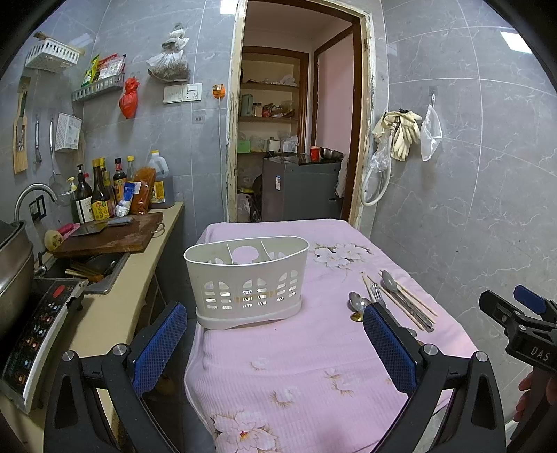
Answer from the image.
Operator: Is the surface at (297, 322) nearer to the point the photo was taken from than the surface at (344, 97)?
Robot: yep
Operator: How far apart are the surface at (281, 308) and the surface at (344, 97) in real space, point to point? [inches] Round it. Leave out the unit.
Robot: 66
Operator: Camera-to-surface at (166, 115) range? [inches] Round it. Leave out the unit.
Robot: 28
